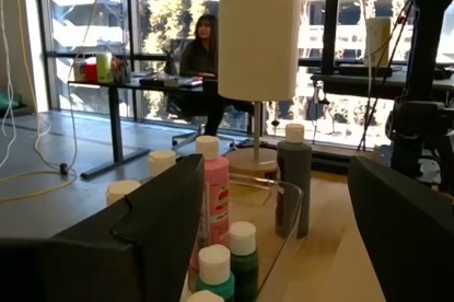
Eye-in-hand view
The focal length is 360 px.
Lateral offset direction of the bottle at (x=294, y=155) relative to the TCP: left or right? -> right
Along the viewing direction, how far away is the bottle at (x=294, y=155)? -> 484 millimetres
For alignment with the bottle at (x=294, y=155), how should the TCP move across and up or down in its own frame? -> right: 59 millimetres, then down: 170 millimetres
